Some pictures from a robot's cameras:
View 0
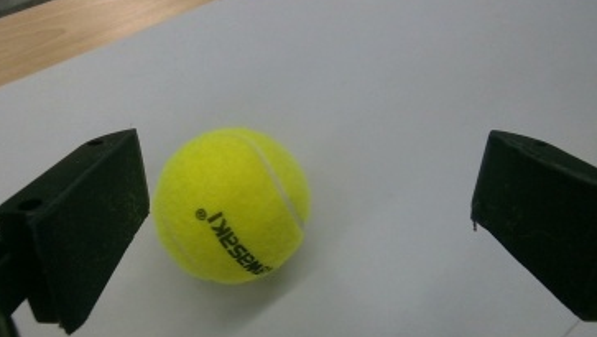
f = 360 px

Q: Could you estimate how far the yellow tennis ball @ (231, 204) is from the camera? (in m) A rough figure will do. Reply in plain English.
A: That's 0.13 m.
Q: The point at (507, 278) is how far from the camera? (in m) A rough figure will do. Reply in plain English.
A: The camera is 0.18 m from the point at (507, 278).
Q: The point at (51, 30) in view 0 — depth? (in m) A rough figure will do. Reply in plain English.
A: Roughly 0.28 m.
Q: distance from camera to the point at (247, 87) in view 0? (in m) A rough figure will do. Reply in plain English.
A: The depth is 0.23 m.
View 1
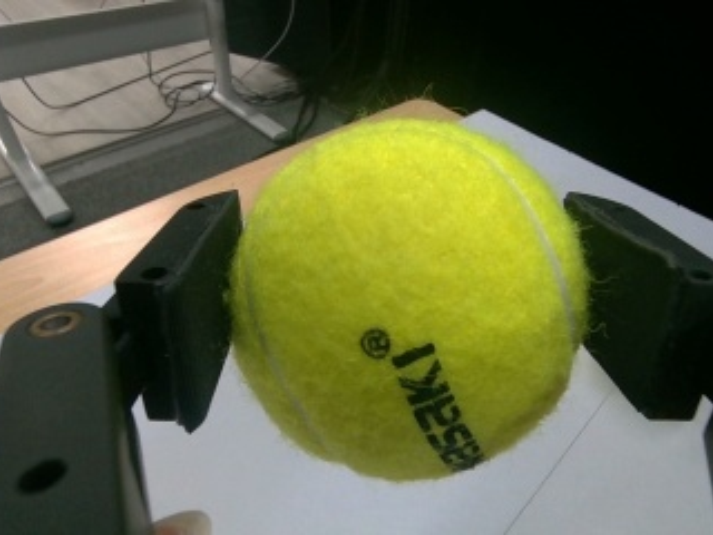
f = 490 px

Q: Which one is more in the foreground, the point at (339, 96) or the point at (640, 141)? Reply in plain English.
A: Should be the point at (640, 141).
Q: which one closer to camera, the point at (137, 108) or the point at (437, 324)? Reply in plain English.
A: Pretty sure it's the point at (437, 324).
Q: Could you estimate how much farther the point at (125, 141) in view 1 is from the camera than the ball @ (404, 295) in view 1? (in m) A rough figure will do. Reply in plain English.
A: 1.65 m farther.
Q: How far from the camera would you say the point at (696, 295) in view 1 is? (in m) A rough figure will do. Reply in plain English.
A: About 0.07 m.
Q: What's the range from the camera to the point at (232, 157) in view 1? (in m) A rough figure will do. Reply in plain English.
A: 1.71 m, roughly.
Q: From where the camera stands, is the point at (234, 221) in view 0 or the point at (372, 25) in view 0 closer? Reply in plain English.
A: The point at (234, 221) in view 0 is nearer the lens.
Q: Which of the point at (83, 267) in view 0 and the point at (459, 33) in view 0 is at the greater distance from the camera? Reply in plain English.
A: Looks like the point at (459, 33) in view 0.
